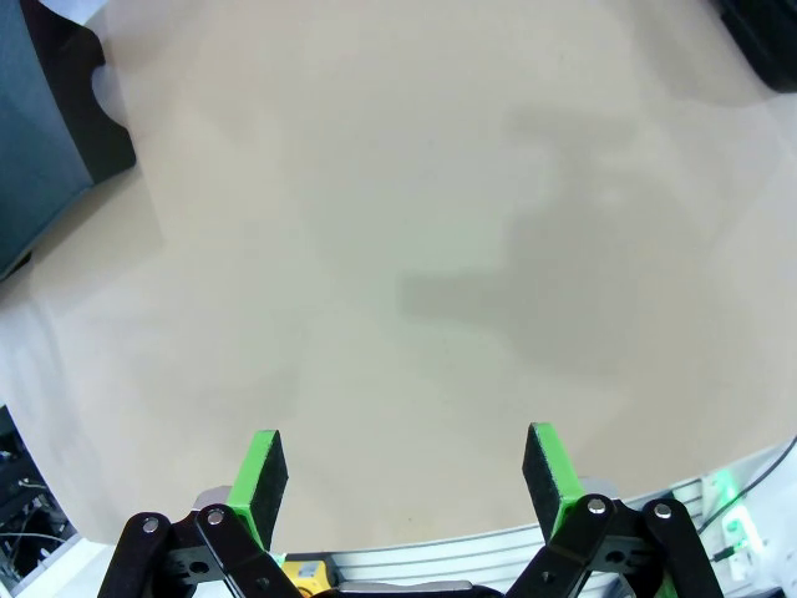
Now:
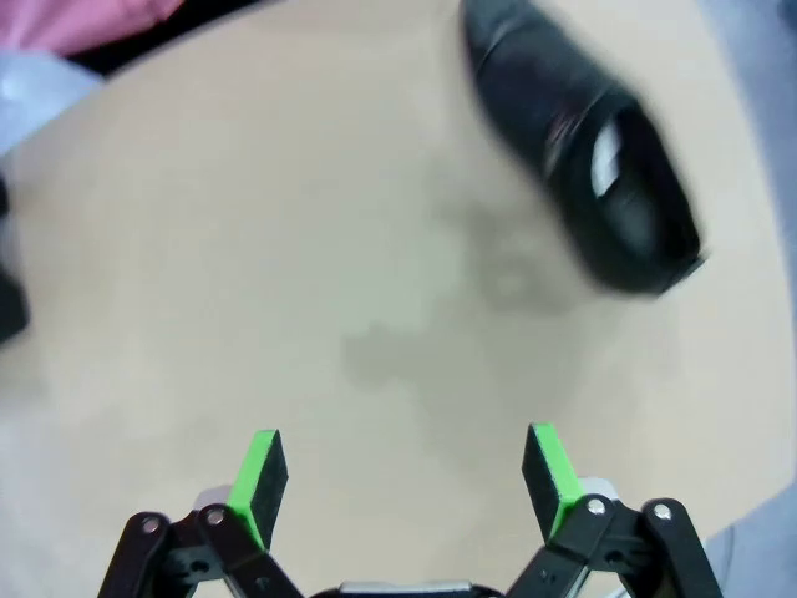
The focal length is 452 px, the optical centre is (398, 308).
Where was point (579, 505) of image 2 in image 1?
on the gripper
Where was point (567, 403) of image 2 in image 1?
[748, 209]
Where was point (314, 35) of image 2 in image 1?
out of view
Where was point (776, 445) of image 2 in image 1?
out of view
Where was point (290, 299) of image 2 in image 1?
[449, 85]
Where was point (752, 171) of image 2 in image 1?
out of view
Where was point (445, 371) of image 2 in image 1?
[625, 162]
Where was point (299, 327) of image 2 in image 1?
[461, 113]
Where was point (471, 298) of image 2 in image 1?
[646, 84]
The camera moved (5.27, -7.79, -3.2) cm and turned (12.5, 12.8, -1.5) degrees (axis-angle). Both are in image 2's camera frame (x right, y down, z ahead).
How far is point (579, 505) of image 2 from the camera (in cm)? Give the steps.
In image 1: it moves with the camera, so can't triangulate
Depth by eye ≈ 9.0 cm
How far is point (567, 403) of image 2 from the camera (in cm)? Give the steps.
In image 1: (748, 209)
Lens distortion: too large to triangulate
Depth by eye ≈ 33.4 cm
